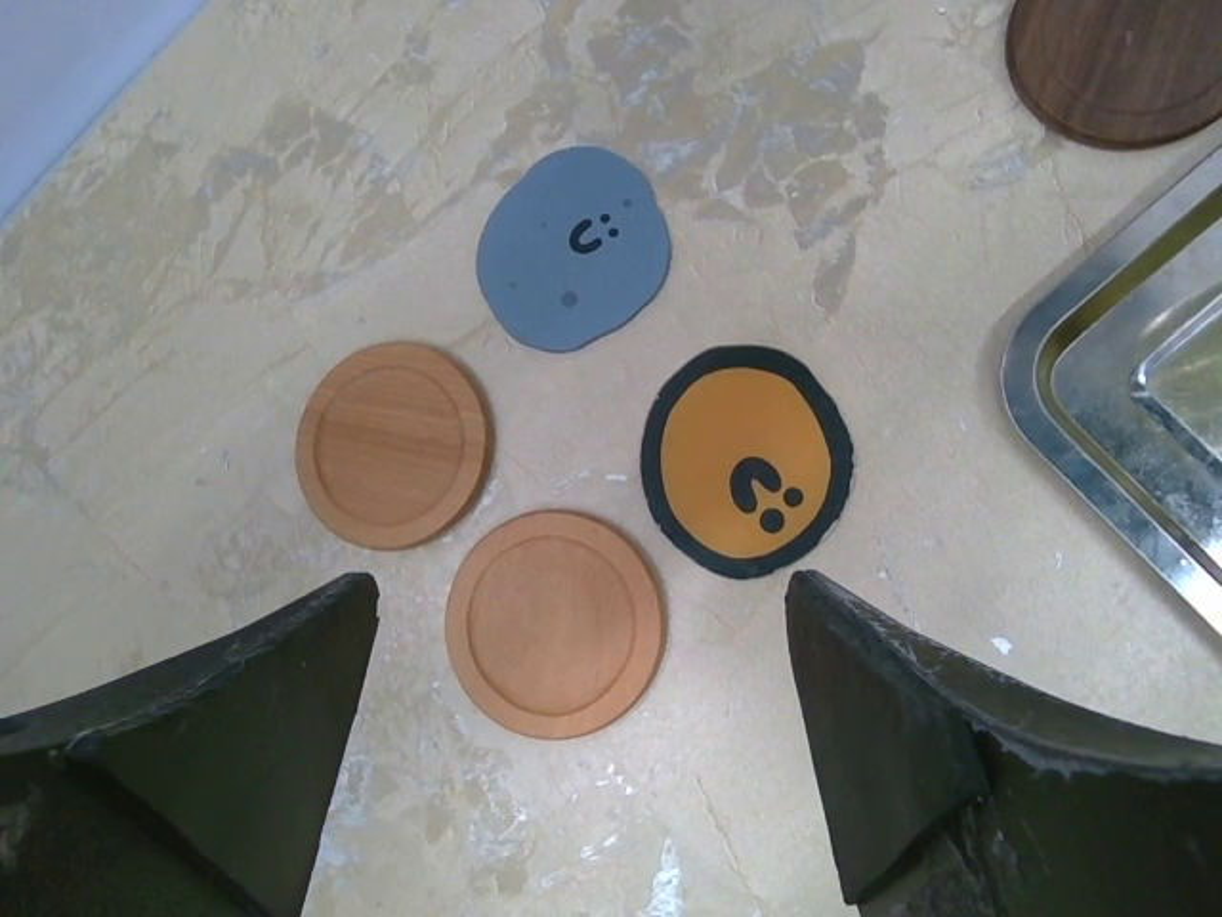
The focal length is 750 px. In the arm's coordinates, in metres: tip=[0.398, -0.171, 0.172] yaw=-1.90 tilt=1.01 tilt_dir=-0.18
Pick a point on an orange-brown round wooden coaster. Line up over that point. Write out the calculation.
Orange-brown round wooden coaster: pixel (554, 616)
Spot straight below the gripper: (682, 588)
Error right in the image: about -0.050 m
Error up in the image: about -0.011 m
Image right, in the arm's axes = (cos(yaw), sin(yaw)) = (cos(-1.90), sin(-1.90)) = (-0.323, -0.946)
Image up, in the arm's axes = (-sin(yaw), cos(yaw)) = (0.946, -0.323)
Move = error right * image right + error up * image up = -0.050 * (-0.323, -0.946) + (-0.011) * (0.946, -0.323) = (0.006, 0.051) m
New position = tip + move = (0.398, -0.171) + (0.006, 0.051) = (0.404, -0.120) m
Length of the move = sqrt(0.006^2 + 0.051^2) = 0.051 m
Lined up before moving (within 0.02 m)? 0.051 >= 0.02, so no
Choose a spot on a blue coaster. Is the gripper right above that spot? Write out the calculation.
Blue coaster: pixel (575, 247)
Spot straight below the gripper: (682, 588)
Error right in the image: about -0.042 m
Error up in the image: about 0.143 m
Image right, in the arm's axes = (cos(yaw), sin(yaw)) = (cos(-1.90), sin(-1.90)) = (-0.323, -0.946)
Image up, in the arm's axes = (-sin(yaw), cos(yaw)) = (0.946, -0.323)
Move = error right * image right + error up * image up = -0.042 * (-0.323, -0.946) + 0.143 * (0.946, -0.323) = (0.149, -0.006) m
New position = tip + move = (0.398, -0.171) + (0.149, -0.006) = (0.547, -0.177) m
Length of the move = sqrt(0.149^2 + (-0.006)^2) = 0.149 m
Lined up (within 0.02 m)? 0.149 >= 0.02, so no
